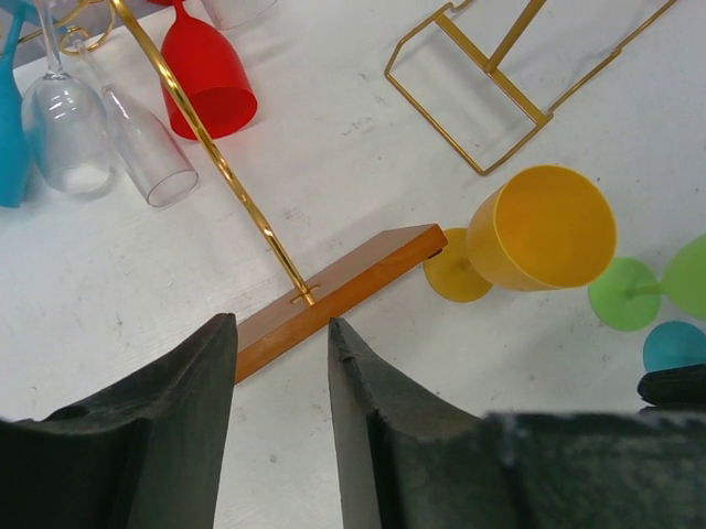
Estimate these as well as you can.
[request] Is the yellow cup at <535, 245> still farther away than 430 millimeters along the line the tool tip is pointing?
[reply] no
[request] Give the lateral move that would center the gripper on the yellow cup at <535, 245>.
[reply] Laterally, the yellow cup at <535, 245> lies away from the gripper tips by 191 millimeters right.
